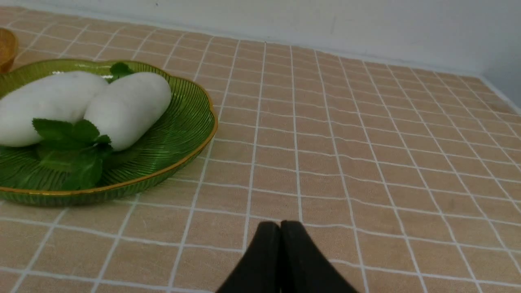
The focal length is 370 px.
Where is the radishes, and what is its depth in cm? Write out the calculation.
Location: (93, 106)
Edge pixels: (108, 84), (151, 126)
Span in pixels = √((151 − 108)² + (126 − 84)²) = 60 px
Actual span ≈ 6.2 cm
Distance from the camera = focal length × actual span ÷ span in pixels = 370 × 6.2 ÷ 60 = 38.2 cm
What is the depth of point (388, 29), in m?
0.71
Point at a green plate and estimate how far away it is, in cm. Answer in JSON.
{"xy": [179, 138], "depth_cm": 39.8}
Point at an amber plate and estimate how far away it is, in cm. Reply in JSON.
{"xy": [6, 49], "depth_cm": 47.4}
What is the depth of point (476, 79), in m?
0.75
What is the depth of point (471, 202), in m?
0.39
